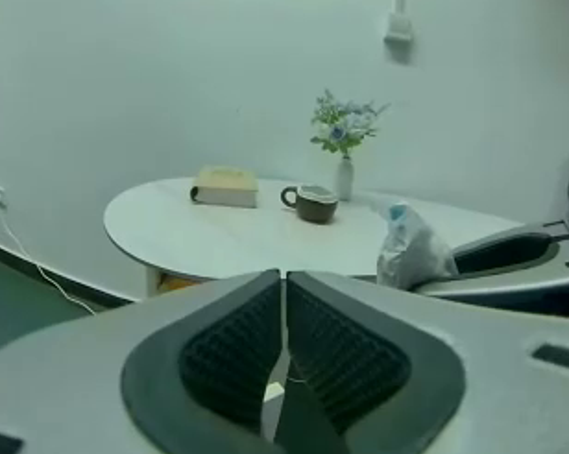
<question>whether point (418, 224) is farther from the viewer than point (115, 98)</question>
<answer>No.</answer>
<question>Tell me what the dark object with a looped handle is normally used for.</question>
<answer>Holding drinks</answer>
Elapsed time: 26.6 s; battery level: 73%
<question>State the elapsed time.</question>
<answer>The elapsed time is 26.6 s.</answer>
<question>What's the distance to the spot at (409, 250) from the camera position?</question>
<answer>16 cm.</answer>
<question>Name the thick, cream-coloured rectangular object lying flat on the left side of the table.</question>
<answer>A book</answer>
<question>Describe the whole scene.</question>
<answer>A round-ended white table stands against a pale wall, holding a thick book, a dark mug and a small white vase of blue and white flowers. In the foreground are the dark jaws of a gripper, and to the right another gripper-like device is next to a crumpled, whitish plastic-looking item. A white cable runs along the floor at the left.</answer>
<question>Quick one: depth of point (128, 220)?</question>
<answer>51 cm.</answer>
<question>How far does point (497, 148) lie from the point of view of this shot?</question>
<answer>91 cm.</answer>
